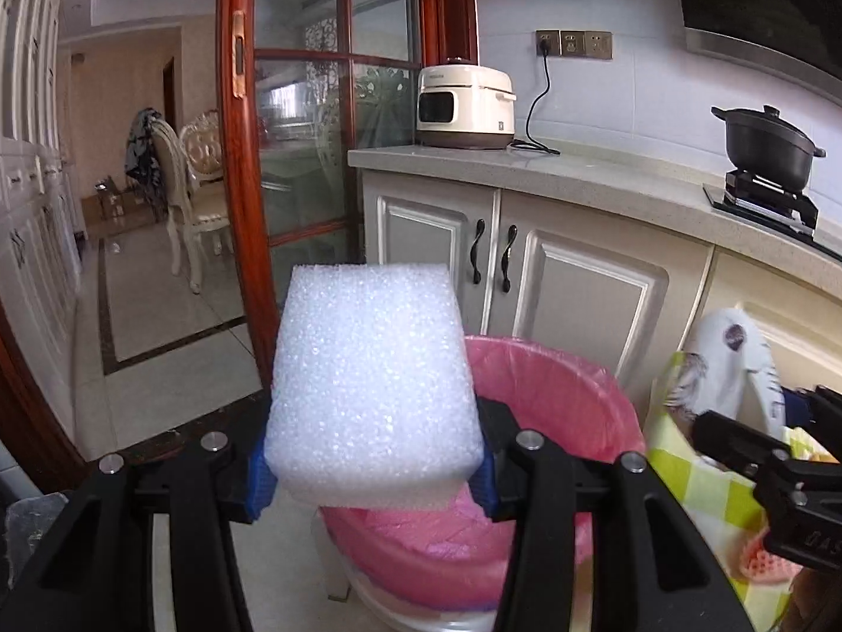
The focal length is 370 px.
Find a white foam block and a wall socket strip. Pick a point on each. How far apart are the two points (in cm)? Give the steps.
White foam block: at (372, 416), depth ≈ 8.5 cm
Wall socket strip: at (563, 44), depth ≈ 81.6 cm
Difference across the image ≈ 94.2 cm
Depth difference = 81.6 - 8.5 = 73.1 cm
Distance = √(difference across the image² + depth difference²) = √(94.2² + 73.1²) = 119.2 cm
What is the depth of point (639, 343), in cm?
46.3
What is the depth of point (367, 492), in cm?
8.3
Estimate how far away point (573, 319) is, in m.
0.551
